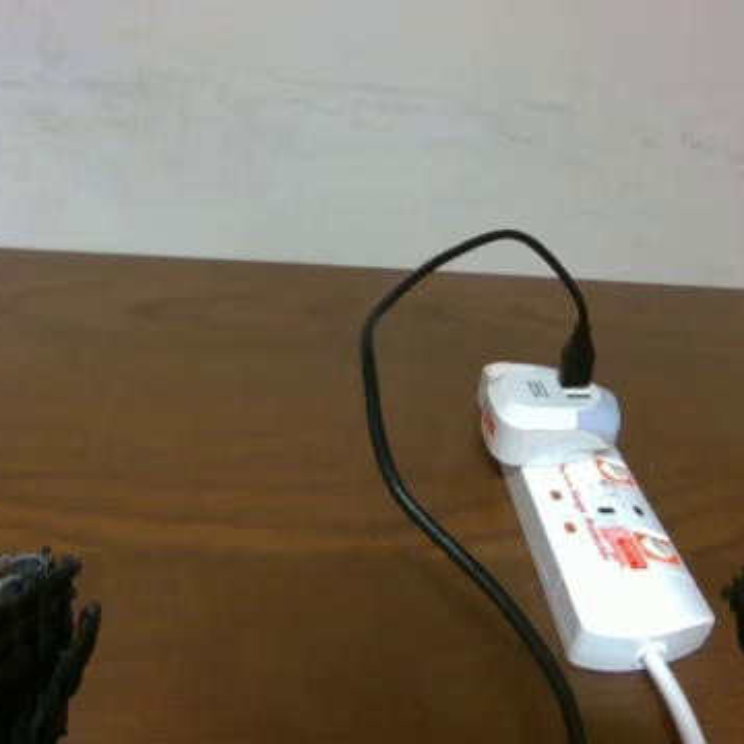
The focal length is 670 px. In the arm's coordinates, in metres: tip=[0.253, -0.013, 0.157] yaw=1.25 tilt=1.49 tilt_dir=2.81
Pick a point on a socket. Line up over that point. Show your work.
Socket: pixel (604, 548)
Spot straight below the gripper: below the image
Gap right in the image ≈ 0.103 m
Gap up in the image ≈ 0.159 m
Image right, in the arm's axes = (cos(yaw), sin(yaw)) = (cos(1.25), sin(1.25)) = (0.315, 0.949)
Image up, in the arm's axes = (-sin(yaw), cos(yaw)) = (-0.949, 0.315)
Move = gap right × image right + gap up × image up = 0.103 × (0.315, 0.949) + 0.159 × (-0.949, 0.315) = (-0.118, 0.148) m
Goal = tip + move = (0.253, -0.013) + (-0.118, 0.148) = (0.135, 0.135) m
Length of the move = √((-0.118)² + 0.148²) = 0.189 m
Lined up already (within 0.02 m)? 0.189 ≥ 0.02, so no
